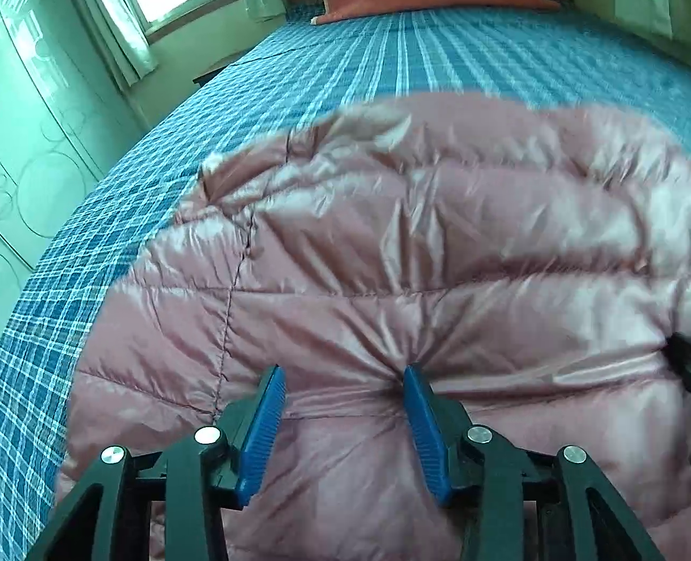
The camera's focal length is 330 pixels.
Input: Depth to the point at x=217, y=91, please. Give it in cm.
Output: 57.0 cm
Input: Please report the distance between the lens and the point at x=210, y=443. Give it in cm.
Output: 6.8 cm
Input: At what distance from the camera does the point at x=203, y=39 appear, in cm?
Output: 144.9 cm
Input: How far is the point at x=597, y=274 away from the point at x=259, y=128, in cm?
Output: 35.3 cm
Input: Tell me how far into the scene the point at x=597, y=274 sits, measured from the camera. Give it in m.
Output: 0.117 m
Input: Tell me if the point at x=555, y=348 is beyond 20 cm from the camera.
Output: nope
